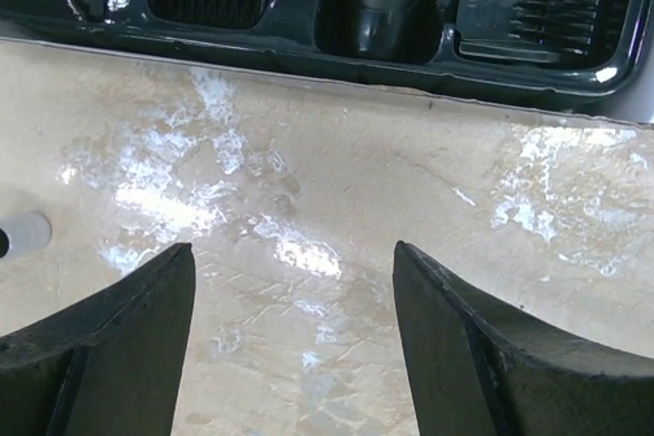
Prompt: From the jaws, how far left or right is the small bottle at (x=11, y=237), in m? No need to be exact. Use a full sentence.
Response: For the fingers to line up with the small bottle at (x=11, y=237), the hand should shift 0.14m to the left.

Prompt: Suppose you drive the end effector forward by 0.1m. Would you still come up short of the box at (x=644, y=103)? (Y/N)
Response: N

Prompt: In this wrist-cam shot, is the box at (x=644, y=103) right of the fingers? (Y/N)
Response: Y

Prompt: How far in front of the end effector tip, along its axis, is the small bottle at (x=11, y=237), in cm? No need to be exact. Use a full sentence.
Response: The fingertips would draw even with the small bottle at (x=11, y=237) after a forward move of 6cm.

